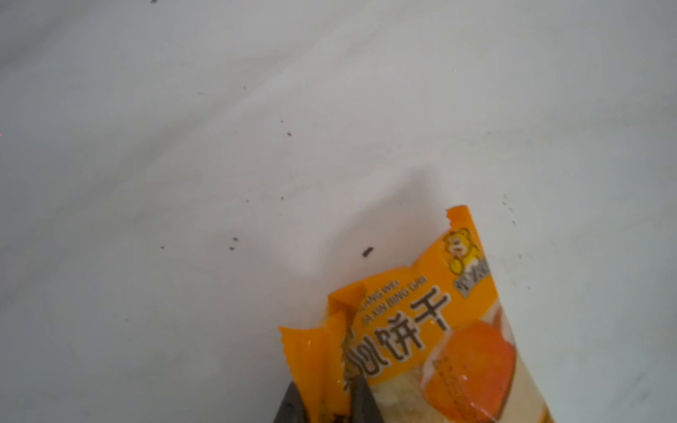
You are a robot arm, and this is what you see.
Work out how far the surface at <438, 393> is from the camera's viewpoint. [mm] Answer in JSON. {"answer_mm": 82}
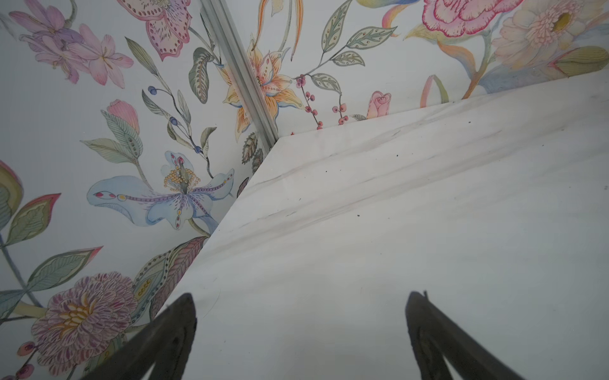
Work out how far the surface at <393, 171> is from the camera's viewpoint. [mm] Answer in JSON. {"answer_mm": 298}
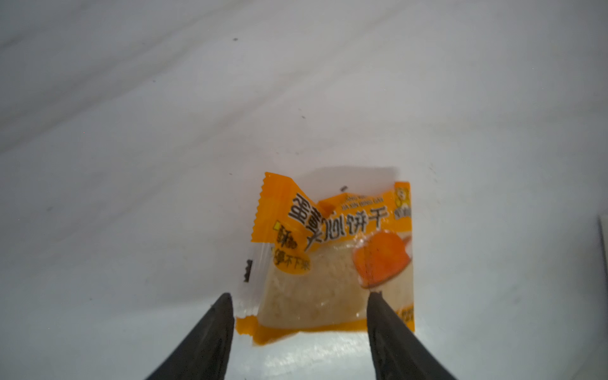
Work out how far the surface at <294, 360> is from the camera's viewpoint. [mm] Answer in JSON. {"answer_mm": 122}
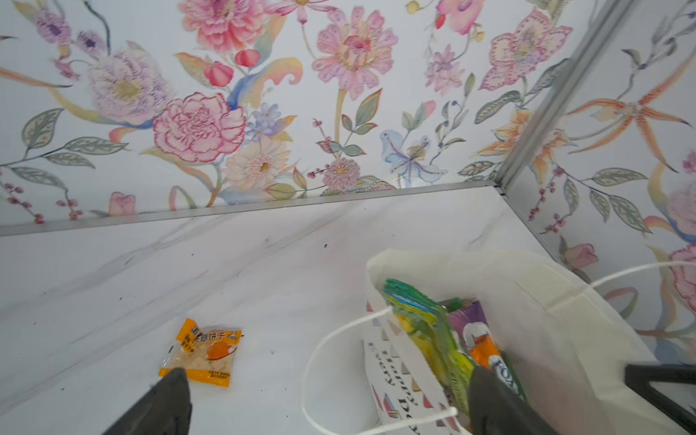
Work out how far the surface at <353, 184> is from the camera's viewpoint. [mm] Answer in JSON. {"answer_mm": 757}
